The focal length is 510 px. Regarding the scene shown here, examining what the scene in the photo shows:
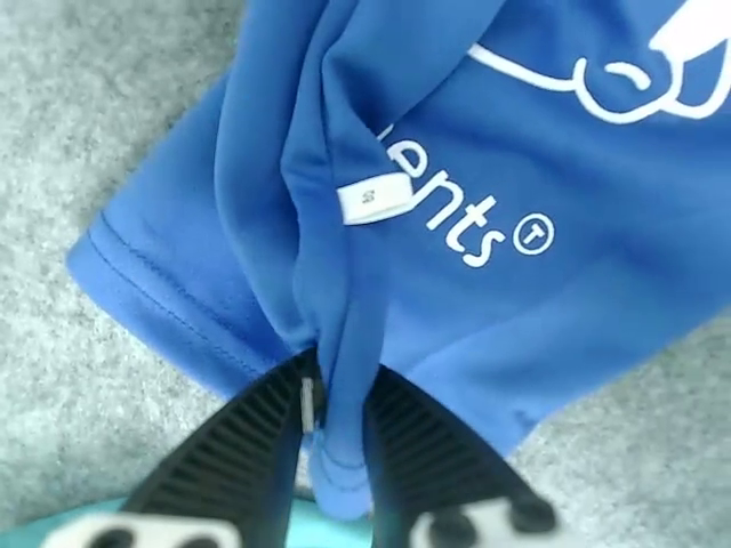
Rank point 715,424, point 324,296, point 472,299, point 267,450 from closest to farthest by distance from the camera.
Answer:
1. point 267,450
2. point 324,296
3. point 472,299
4. point 715,424

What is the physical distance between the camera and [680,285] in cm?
14.9

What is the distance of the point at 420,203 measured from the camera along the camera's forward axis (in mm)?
140

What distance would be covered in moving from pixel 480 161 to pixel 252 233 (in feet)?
0.207

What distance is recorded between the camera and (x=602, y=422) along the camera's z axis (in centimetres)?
18.7

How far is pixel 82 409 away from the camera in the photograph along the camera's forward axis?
18.1 centimetres

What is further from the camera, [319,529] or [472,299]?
[319,529]

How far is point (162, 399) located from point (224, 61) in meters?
0.113

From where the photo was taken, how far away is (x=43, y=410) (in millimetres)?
181

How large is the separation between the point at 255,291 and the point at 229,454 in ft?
0.189

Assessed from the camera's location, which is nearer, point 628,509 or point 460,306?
point 460,306

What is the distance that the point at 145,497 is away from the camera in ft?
0.262

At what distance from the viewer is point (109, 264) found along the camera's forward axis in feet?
0.473

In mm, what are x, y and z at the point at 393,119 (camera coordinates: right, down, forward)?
(7, -40, 132)

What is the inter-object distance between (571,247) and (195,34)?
11.6 centimetres

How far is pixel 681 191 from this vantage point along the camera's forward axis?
0.455 ft

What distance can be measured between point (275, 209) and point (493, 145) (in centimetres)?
6.0

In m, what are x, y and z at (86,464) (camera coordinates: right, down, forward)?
(-0.102, 0.069, 0.190)

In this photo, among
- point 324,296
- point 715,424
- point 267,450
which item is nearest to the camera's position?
point 267,450

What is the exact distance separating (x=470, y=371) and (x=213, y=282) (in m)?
0.081

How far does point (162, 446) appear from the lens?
0.186 m

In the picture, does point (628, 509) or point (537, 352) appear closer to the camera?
point (537, 352)

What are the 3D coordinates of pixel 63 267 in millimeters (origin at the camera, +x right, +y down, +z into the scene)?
(-93, -2, 160)
